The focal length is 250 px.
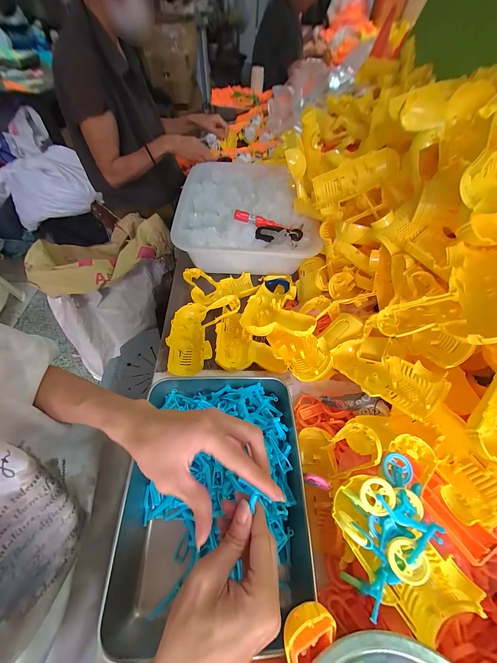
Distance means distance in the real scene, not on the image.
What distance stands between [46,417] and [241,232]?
1.368ft

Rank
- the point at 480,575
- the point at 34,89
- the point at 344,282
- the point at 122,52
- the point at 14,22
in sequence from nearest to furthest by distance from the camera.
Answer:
the point at 480,575 < the point at 344,282 < the point at 122,52 < the point at 34,89 < the point at 14,22

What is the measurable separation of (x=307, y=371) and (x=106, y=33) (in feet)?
2.45

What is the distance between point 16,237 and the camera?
133.5cm

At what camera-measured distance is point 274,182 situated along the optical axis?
58.5 cm

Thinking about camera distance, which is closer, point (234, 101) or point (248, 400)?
point (248, 400)

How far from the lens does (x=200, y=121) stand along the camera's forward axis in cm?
81.0

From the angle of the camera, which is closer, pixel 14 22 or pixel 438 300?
pixel 438 300

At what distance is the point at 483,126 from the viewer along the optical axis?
269mm

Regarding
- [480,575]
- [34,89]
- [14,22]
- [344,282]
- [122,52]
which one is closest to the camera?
[480,575]

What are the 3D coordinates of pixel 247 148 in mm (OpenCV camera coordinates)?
(-3, -636, 857)

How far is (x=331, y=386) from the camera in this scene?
0.35m

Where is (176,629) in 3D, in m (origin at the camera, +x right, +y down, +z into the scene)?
(-0.049, 0.202, 0.167)

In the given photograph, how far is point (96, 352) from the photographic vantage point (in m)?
0.81

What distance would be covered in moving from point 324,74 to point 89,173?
90.6 centimetres

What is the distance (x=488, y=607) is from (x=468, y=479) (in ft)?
0.35

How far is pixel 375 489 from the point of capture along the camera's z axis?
0.741ft

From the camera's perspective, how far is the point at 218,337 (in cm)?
42.0

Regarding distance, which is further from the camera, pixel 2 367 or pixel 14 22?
pixel 14 22

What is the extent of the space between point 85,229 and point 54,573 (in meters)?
1.58

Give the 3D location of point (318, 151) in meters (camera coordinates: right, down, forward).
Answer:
(0.141, -0.363, 0.497)

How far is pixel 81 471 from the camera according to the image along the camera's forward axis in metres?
0.35

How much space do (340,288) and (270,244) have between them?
15.6 centimetres
